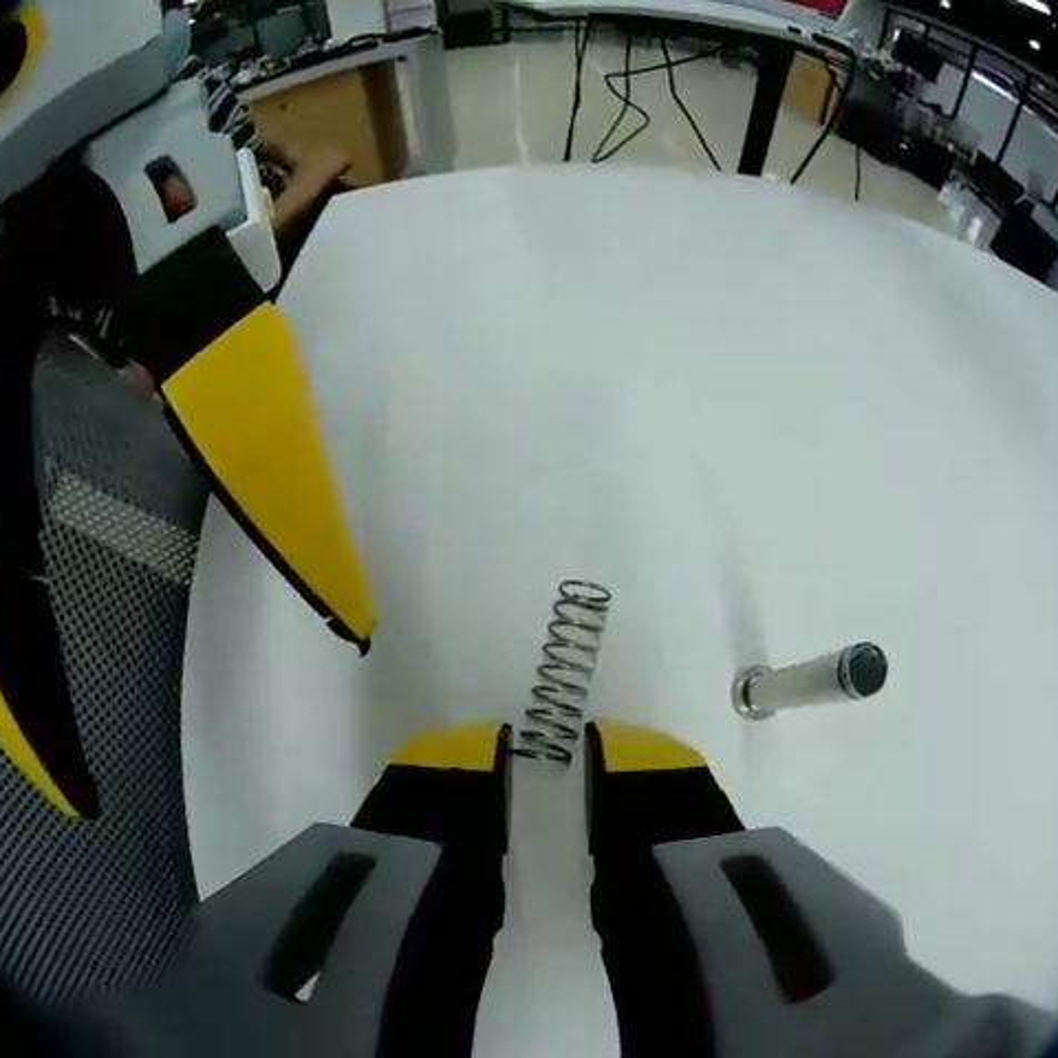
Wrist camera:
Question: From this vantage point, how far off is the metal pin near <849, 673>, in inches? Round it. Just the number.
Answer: 3

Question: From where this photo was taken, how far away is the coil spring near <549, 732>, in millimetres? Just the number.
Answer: 120

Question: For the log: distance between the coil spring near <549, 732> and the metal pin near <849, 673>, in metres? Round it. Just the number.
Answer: 0.08

